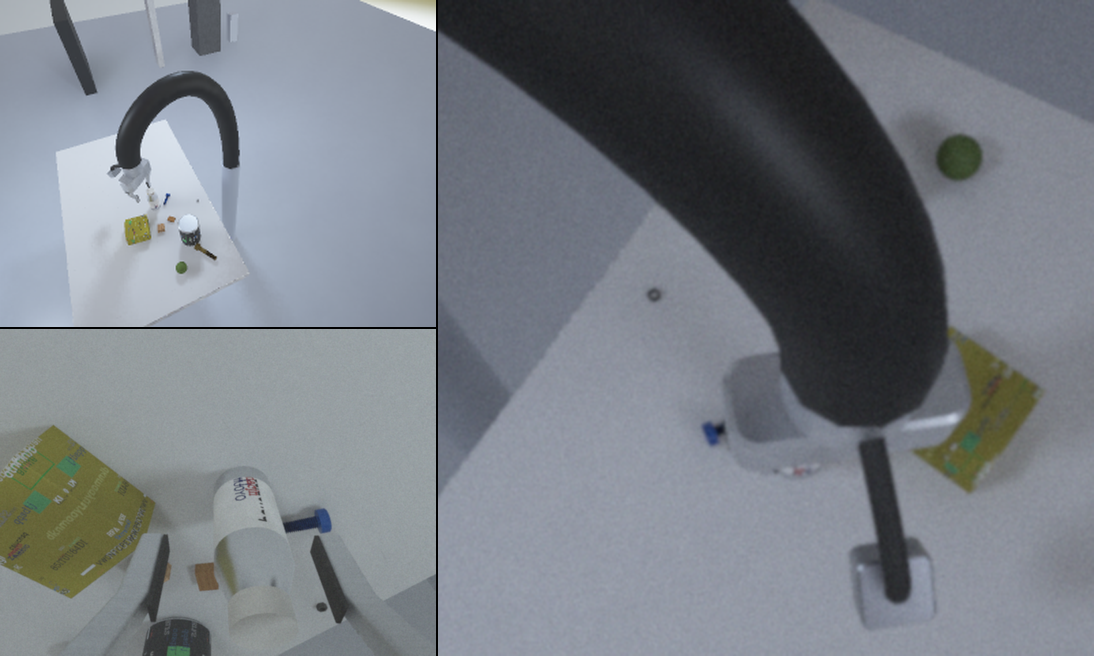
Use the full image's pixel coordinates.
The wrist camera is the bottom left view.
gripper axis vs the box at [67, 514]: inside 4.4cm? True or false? False.
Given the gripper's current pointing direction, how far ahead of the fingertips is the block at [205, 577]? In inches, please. 2.9in.
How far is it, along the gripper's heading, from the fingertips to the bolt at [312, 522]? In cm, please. 7.3cm.
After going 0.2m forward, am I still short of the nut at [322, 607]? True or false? False.
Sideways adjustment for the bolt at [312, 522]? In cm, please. 6.2cm to the right.
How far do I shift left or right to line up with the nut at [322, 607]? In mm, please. 98mm to the right.
